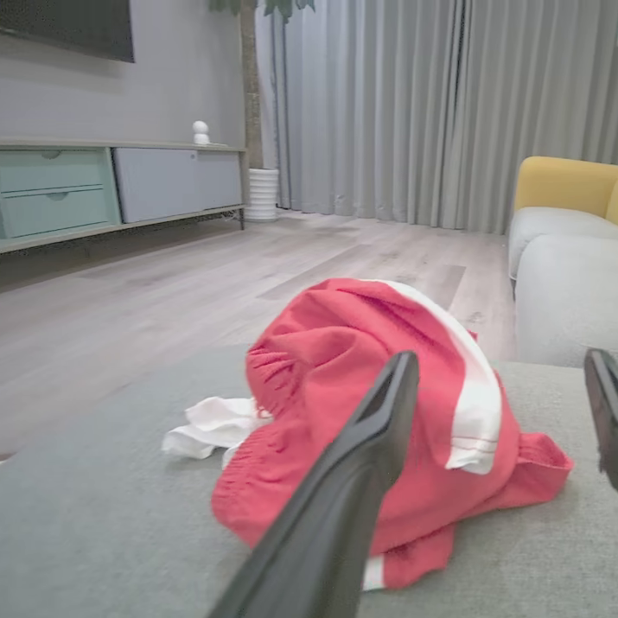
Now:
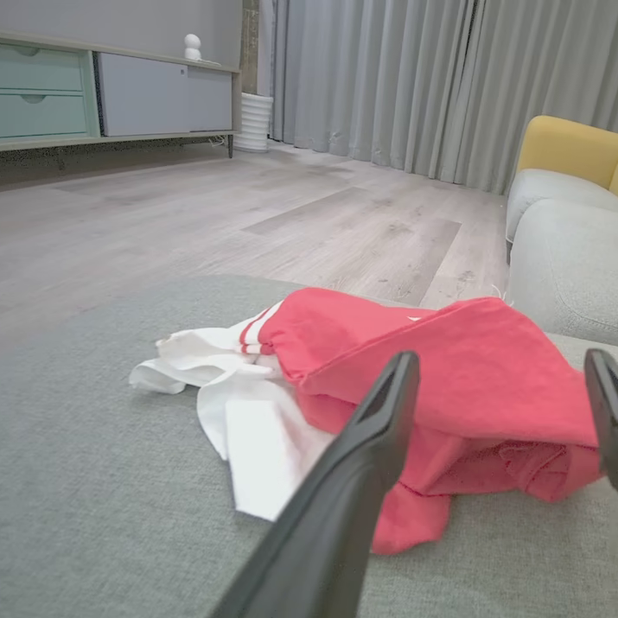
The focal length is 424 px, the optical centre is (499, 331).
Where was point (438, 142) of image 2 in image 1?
[437, 192]
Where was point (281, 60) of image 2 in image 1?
[283, 134]
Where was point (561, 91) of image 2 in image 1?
[548, 132]
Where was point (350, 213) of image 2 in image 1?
[358, 269]
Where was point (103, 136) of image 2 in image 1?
[123, 223]
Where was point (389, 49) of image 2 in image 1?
[382, 113]
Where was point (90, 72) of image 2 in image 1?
[108, 166]
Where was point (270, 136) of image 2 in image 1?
[279, 205]
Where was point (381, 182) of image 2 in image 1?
[386, 236]
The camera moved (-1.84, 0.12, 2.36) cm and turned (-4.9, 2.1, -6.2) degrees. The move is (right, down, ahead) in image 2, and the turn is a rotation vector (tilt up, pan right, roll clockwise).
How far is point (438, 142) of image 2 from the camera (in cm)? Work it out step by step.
In image 1: (437, 192)
Lens distortion: small
Without the rotation = (437, 192) rotated by (4.9, -2.1, 6.2) degrees = (437, 143)
Shift in x = 437 - 438 = -1 px, too small to triangulate
Depth ≈ 342.0 cm
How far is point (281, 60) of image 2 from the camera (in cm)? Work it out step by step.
In image 1: (283, 134)
Lens distortion: too large to triangulate
Depth ≈ 313.2 cm
